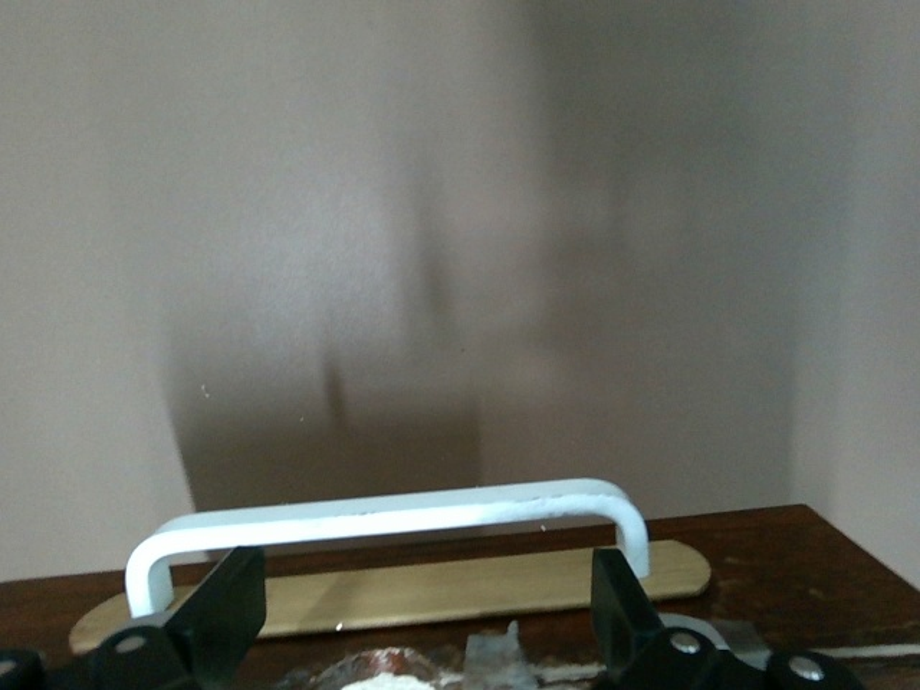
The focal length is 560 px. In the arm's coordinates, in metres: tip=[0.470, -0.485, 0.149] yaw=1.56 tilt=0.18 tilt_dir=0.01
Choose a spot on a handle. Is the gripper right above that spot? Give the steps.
Handle: at (390, 519)
Where the gripper would land: (444, 386)
Error right in the image ≈ -0.013 m
Error up in the image ≈ 0.007 m, ignoring height (the point only appears below the landing spot because of the viewpoint)
Image right, in the arm's axes = (cos(yaw), sin(yaw)) = (cos(1.56), sin(1.56)) = (0.011, 1.000)
Image up, in the arm's axes = (-sin(yaw), cos(yaw)) = (-1.000, 0.011)
Move = error right · image right + error up · image up = -0.013 · (0.011, 1.000) + 0.007 · (-1.000, 0.011) = (-0.007, -0.013) m
Goal = tip + move = (0.470, -0.485) + (-0.007, -0.013) = (0.463, -0.498) m
Length of the move = √((-0.007)² + (-0.013)²) = 0.015 m
Lined up (within 0.02 m)? 0.015 < 0.02, so yes
